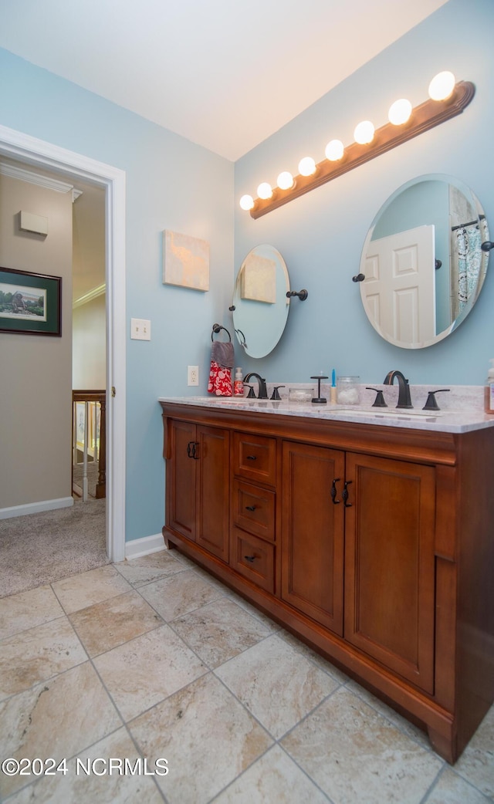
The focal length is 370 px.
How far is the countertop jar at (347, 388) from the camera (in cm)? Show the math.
Opposite edges: (348, 376), (348, 404)
Physical size ≈ 12.8 cm
Apparent size = 404 - 376 = 28 px
Depth = focal length × physical size / apparent size = 370 × 12.8 / 28 = 169.1 cm
